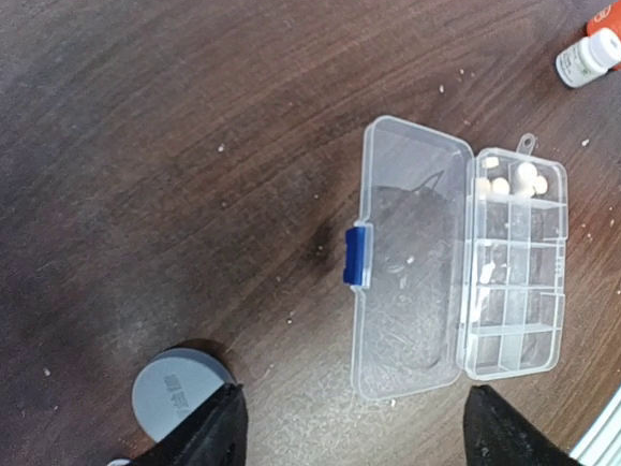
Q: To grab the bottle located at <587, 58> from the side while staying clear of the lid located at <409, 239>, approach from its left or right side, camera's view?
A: right
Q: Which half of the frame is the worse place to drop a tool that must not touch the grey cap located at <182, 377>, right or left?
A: left
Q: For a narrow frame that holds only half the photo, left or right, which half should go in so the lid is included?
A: right
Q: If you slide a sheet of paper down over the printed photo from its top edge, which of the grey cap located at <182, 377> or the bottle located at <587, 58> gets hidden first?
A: the bottle
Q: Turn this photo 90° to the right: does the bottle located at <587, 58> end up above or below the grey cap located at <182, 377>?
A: below
